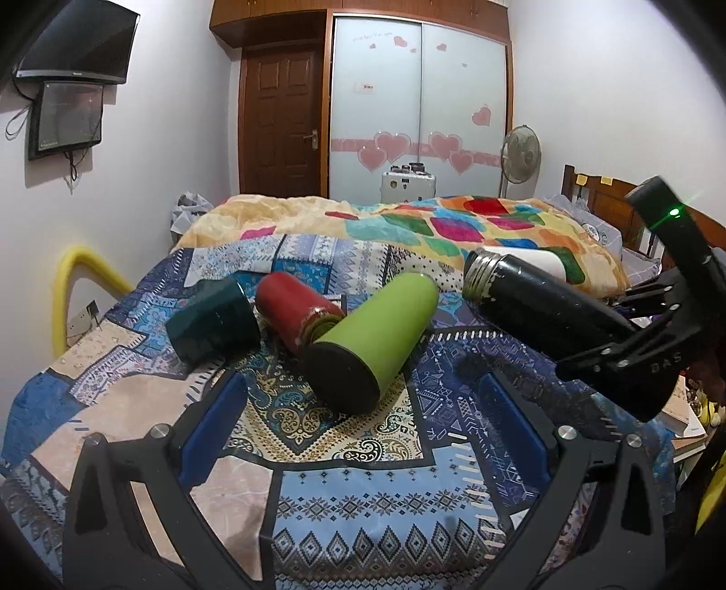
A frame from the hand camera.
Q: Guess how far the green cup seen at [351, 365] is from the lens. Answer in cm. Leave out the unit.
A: 17.7
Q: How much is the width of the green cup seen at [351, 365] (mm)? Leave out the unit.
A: 58
